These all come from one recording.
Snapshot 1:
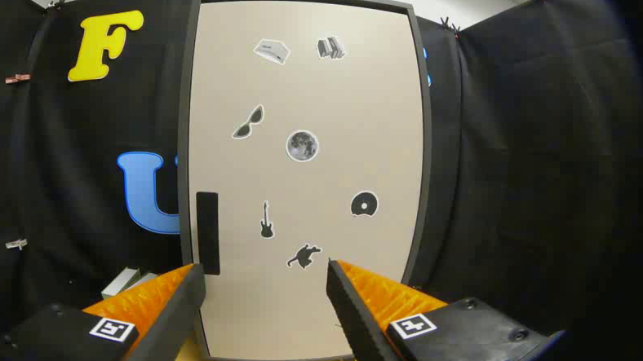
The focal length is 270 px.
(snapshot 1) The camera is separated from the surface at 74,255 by 63.5 centimetres.
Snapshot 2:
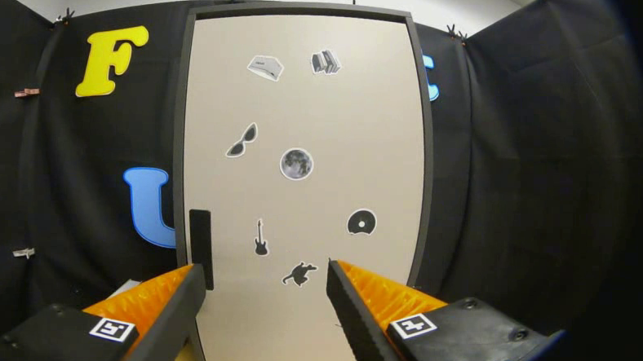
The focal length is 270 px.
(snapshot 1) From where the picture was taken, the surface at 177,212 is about 73.5 centimetres away.
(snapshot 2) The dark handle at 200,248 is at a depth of 34.4 centimetres.
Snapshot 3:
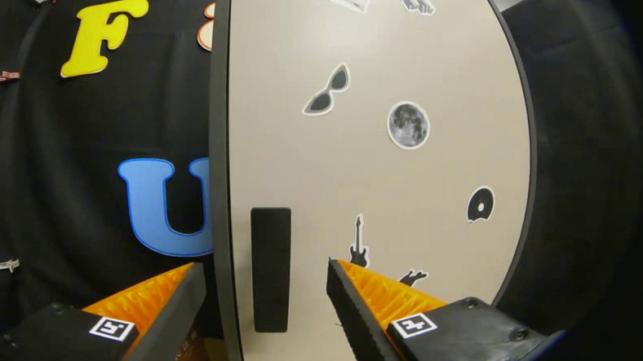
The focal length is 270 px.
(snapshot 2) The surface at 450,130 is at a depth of 103.5 centimetres.
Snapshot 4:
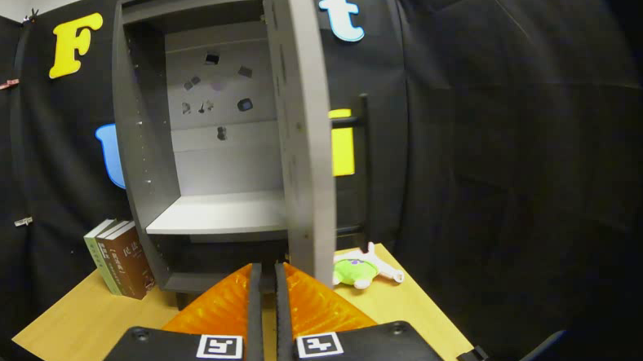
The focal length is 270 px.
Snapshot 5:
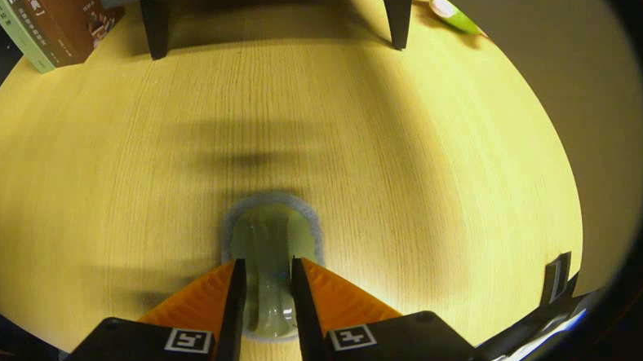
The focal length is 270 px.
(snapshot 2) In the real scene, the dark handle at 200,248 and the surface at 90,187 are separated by 66.7 centimetres, point to point.
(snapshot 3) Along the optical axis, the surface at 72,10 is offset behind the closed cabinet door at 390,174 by 15.6 centimetres.
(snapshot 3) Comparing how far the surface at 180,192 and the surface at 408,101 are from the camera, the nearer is the surface at 408,101.
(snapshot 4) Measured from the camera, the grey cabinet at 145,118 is 53.0 centimetres away.
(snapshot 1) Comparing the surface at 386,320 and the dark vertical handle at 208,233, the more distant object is the dark vertical handle at 208,233.
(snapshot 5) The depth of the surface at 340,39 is 29.4 centimetres.
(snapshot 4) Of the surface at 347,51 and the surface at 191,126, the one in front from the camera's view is the surface at 191,126.
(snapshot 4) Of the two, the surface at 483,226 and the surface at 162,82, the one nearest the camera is the surface at 162,82.
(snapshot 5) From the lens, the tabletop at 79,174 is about 18.5 centimetres away.
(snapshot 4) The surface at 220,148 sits 74.7 centimetres from the camera.
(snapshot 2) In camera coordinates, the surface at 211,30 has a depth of 32.0 centimetres.
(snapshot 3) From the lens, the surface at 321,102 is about 21.4 centimetres away.
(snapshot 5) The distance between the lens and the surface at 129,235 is 17.3 centimetres.
